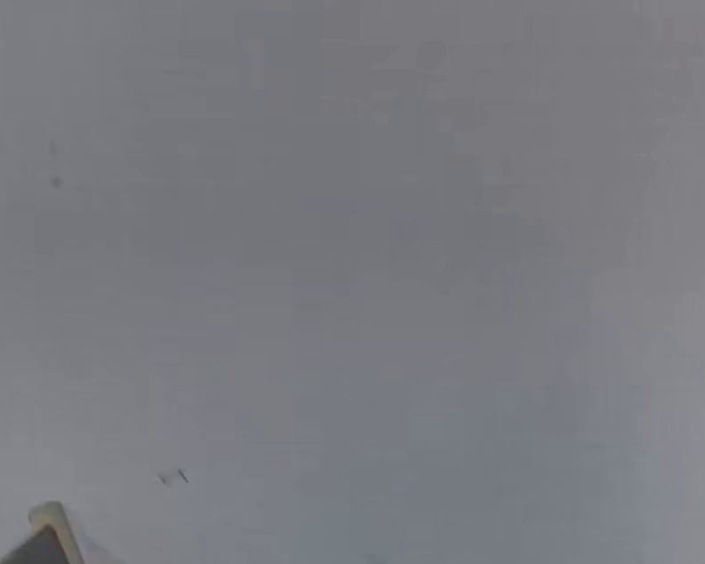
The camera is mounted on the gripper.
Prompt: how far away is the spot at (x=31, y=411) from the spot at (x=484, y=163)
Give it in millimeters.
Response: 882 millimeters

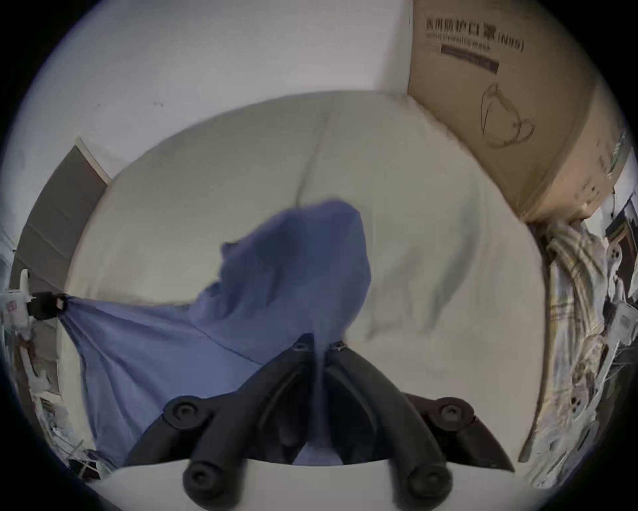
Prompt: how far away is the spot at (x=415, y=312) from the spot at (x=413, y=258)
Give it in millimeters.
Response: 56 millimeters

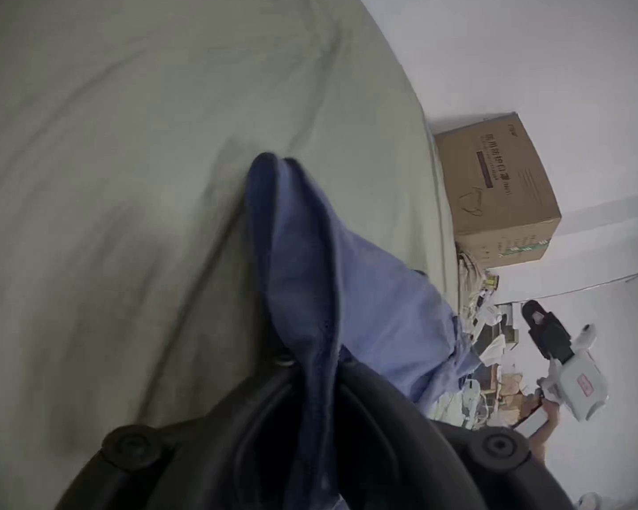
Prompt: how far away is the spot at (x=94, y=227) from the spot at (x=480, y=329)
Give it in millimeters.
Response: 1241 millimeters

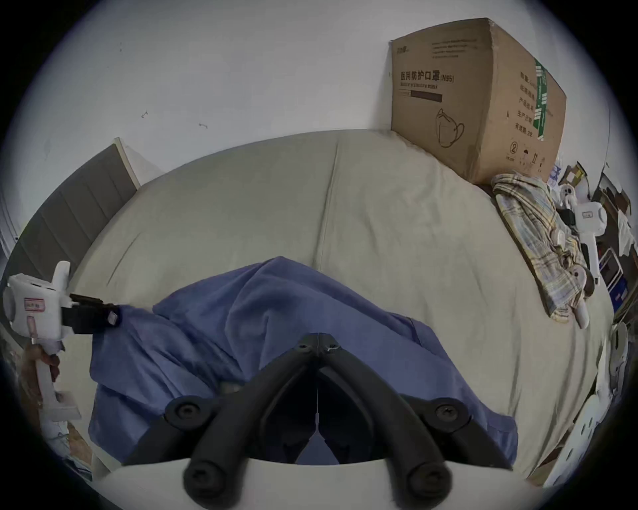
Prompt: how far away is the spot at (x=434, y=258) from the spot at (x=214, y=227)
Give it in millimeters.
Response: 361 millimeters

